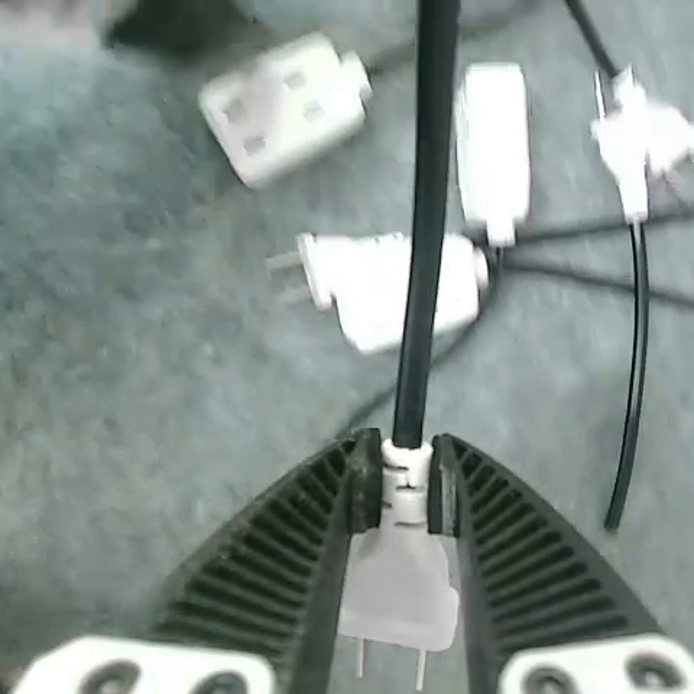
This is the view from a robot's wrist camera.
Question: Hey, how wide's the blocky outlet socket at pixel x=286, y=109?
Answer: It's about 42 mm across.

